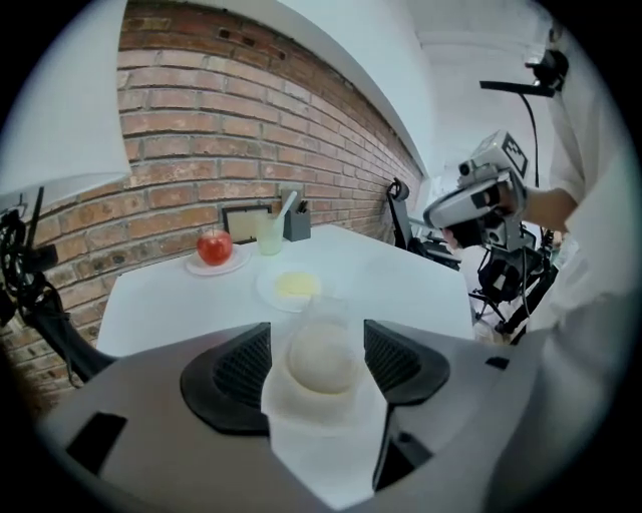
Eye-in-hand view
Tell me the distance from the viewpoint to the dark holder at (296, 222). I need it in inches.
17.4 inches.
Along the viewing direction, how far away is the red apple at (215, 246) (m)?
0.253 metres.
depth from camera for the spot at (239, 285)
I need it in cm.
24.2 centimetres.
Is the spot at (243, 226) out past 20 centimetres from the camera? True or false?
True.
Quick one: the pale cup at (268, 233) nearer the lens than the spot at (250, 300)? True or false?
False.
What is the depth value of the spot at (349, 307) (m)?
0.227 metres.
